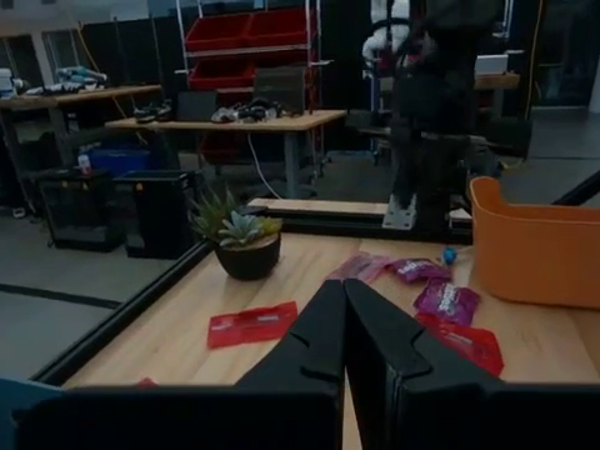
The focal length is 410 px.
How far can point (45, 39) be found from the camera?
14.529 ft

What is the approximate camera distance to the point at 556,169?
357.4cm

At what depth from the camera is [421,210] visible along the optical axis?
0.683m

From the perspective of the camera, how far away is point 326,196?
3.320m

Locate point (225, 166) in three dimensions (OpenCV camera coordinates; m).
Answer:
(-0.679, -0.530, 3.704)

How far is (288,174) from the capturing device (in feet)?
9.964

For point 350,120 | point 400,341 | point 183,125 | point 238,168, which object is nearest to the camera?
point 400,341

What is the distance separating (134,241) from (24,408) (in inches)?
101.37

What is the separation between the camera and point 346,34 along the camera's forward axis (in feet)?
11.376

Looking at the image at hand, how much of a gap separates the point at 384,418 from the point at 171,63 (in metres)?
4.332

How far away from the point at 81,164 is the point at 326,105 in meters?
2.102

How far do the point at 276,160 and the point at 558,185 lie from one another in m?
2.254

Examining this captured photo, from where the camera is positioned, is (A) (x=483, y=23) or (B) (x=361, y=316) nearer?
(B) (x=361, y=316)

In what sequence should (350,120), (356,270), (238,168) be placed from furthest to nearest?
(238,168)
(356,270)
(350,120)

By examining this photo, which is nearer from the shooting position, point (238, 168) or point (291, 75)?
point (291, 75)

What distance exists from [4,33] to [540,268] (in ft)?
18.680

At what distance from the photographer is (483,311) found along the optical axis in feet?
1.615

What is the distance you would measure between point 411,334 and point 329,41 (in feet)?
12.527

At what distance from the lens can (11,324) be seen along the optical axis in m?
2.019

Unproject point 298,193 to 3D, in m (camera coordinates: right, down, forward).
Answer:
(-0.015, -0.247, 3.156)

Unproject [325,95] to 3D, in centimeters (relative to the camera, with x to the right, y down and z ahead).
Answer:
(23.3, -117.5, 368.6)

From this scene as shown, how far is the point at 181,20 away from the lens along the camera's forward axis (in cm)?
365.4
